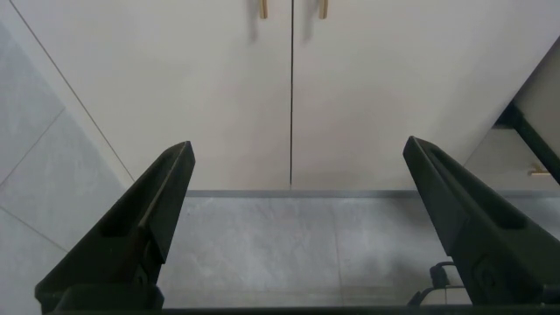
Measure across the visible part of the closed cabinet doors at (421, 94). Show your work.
Actual size ≈ 39.3 cm
Edge pixels: (294, 94), (514, 94)
Size in pixels = 514 - 294 = 220 px
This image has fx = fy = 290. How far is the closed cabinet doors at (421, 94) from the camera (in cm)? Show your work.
Depth = focal length × actual size / size in pixels = 290 × 39.3 / 220 = 51.8 cm
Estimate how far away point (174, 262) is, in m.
0.692
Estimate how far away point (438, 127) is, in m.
0.563
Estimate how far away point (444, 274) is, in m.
0.500
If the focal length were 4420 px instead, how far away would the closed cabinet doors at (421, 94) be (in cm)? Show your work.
Depth = focal length × actual size / size in pixels = 4420 × 39.3 / 220 = 789.6 cm
